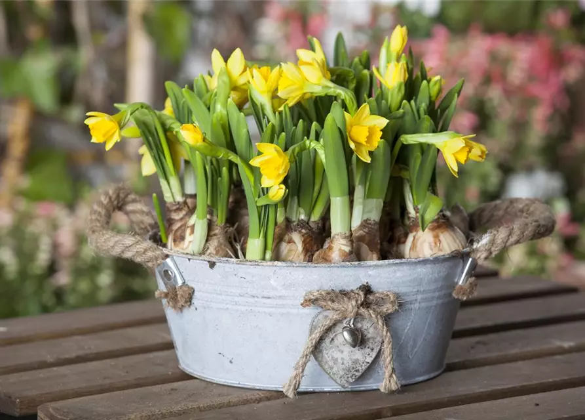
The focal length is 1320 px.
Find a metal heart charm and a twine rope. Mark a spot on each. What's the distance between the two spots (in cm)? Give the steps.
Metal heart charm: pixel (344, 350), depth ~ 115.9 cm
Twine rope: pixel (349, 310), depth ~ 113.1 cm
Gap across the image ~ 3.7 cm
Depth gap = 115.9 - 113.1 = 2.8 cm
Total distance = sqrt(gap across the image**2 + depth gap**2) = sqrt(3.7**2 + 2.8**2) = 4.6 cm
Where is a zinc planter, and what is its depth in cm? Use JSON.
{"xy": [278, 325], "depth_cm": 116.1}
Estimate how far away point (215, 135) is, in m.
1.160
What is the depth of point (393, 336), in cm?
117.3
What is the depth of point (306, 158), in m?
1.155
